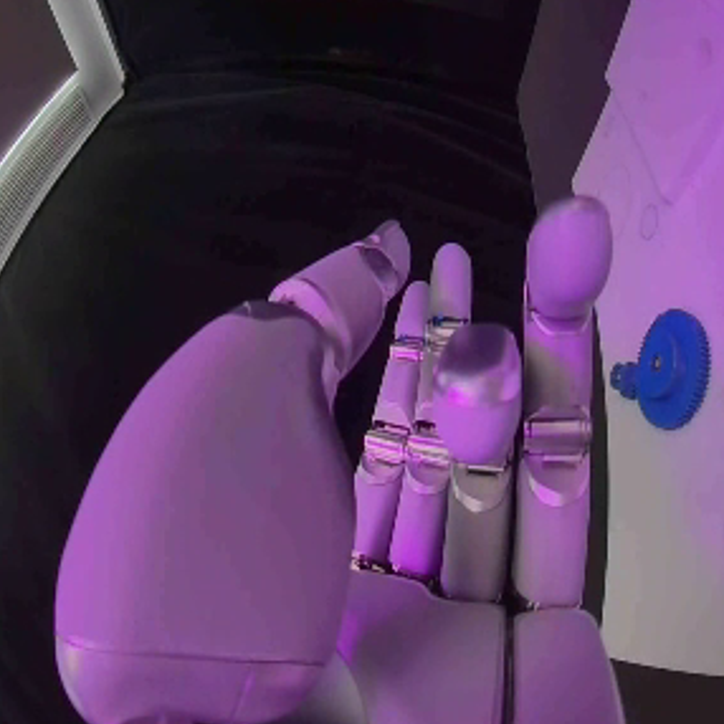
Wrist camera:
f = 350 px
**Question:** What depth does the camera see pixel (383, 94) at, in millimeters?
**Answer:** About 1066 millimeters from the camera.

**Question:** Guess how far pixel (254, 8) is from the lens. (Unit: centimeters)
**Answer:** Estimated at 99.5 centimeters.

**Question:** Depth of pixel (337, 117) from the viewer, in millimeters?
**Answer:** The camera is 1016 millimeters from pixel (337, 117).

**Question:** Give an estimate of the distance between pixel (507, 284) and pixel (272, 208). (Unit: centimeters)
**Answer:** Around 61.8 centimeters, point to point.

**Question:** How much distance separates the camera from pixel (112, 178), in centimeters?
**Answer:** Around 95.3 centimeters.

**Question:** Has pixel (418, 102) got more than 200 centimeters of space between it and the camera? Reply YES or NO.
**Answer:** NO

